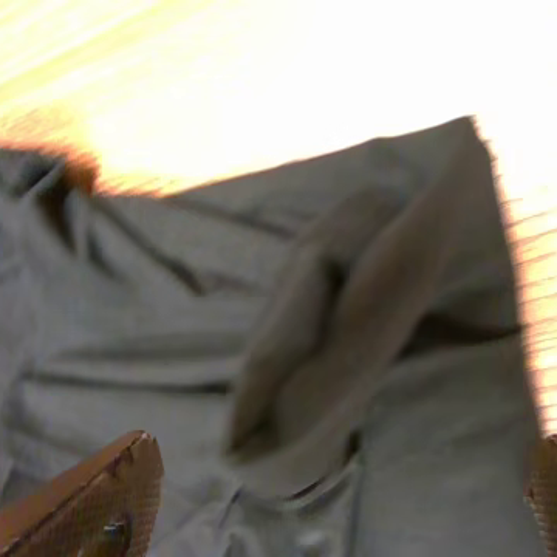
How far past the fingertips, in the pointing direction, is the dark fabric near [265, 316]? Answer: Depth-wise, along the approach, the dark fabric near [265, 316] lies in front of the fingers by 145 mm.
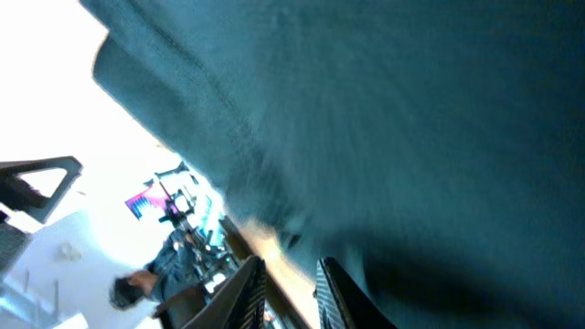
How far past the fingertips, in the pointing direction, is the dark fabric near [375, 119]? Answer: Depth-wise, along the approach, the dark fabric near [375, 119] lies in front of the fingers by 6 mm.
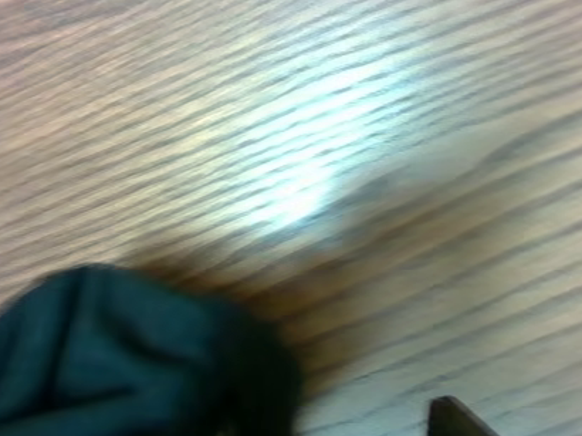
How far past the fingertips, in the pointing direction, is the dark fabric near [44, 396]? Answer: Depth-wise, along the approach, the dark fabric near [44, 396] lies in front of the fingers by 37 mm.
